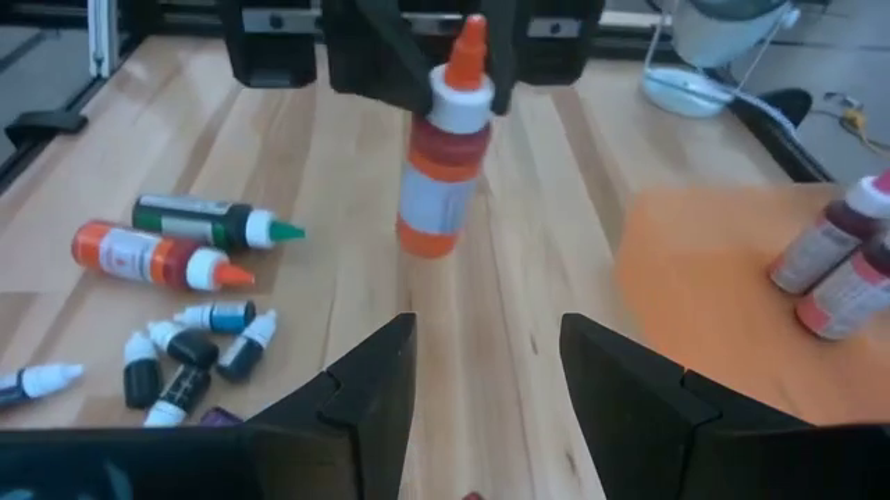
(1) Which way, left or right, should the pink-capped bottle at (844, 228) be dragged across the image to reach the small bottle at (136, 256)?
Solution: left
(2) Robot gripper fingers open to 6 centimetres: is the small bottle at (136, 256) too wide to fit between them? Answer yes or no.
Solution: no
